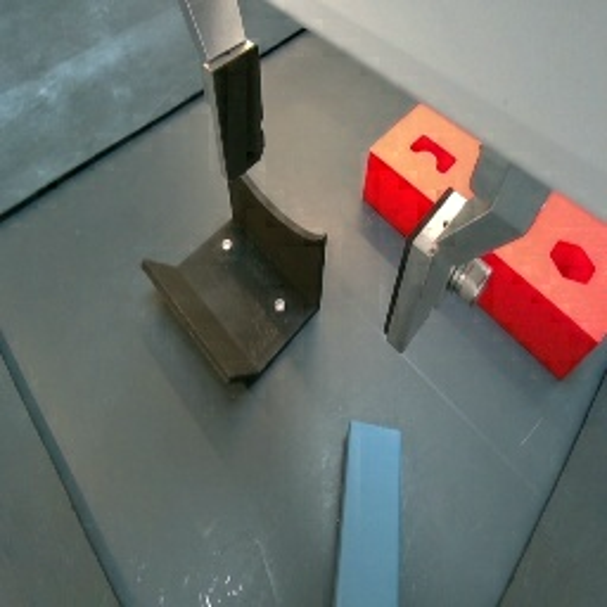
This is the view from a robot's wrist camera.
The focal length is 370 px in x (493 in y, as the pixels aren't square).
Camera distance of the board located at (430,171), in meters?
From the lens, the board located at (430,171) is about 0.355 meters away.
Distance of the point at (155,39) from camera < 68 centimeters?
yes
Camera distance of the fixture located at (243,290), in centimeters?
The depth of the fixture located at (243,290) is 34.4 centimeters.
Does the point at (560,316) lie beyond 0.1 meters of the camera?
yes
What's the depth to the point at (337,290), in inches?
The range from the camera to the point at (337,290) is 14.0 inches.
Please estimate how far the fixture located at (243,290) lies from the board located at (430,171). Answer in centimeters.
In the real scene, the fixture located at (243,290) and the board located at (430,171) are separated by 19.8 centimeters, point to point.
